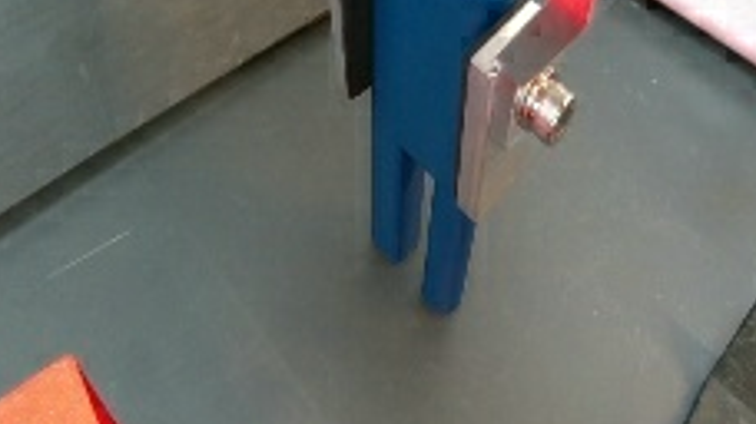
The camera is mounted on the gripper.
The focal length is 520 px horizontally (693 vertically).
### Width of the round silver screw located at (545,107) please. I need it in cm.
1.1

### depth of the round silver screw located at (545,107)
I need it in cm.
10.9

